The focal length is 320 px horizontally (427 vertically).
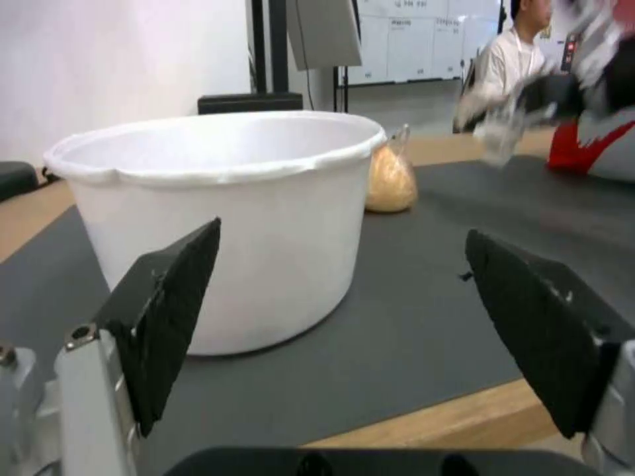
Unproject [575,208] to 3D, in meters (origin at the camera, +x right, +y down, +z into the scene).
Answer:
(0.311, -0.029, 0.383)

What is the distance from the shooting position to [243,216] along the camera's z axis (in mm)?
154

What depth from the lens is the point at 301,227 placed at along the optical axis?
6.66 inches

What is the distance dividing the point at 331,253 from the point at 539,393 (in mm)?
116

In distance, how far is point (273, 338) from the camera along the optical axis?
0.193 meters

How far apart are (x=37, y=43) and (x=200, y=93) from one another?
0.300m

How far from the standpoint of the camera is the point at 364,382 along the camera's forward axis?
0.181 m

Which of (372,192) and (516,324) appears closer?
(516,324)

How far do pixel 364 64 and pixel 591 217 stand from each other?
2652 mm

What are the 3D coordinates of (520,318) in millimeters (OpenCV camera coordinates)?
(63, 18, 99)

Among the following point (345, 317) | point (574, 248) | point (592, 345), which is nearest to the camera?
point (592, 345)

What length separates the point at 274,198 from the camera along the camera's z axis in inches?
6.11

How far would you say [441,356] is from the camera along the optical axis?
196 millimetres

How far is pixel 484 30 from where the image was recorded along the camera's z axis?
307.4 centimetres

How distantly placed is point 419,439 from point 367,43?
292.9 centimetres

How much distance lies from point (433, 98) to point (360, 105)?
789 millimetres

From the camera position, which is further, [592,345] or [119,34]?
[119,34]

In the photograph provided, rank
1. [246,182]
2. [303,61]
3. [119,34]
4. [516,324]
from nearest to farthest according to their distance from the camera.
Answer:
[516,324], [246,182], [119,34], [303,61]

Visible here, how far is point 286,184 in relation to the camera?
6.11 inches

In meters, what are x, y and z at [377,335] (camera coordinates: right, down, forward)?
(0.040, 0.047, 0.213)

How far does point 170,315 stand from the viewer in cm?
9.4

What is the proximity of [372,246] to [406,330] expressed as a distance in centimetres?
11.3
